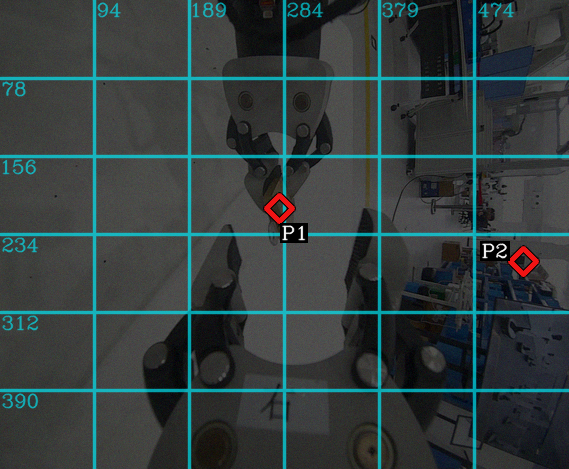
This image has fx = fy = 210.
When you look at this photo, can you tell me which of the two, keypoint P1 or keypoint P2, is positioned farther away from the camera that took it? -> keypoint P2
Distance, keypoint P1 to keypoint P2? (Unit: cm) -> 812
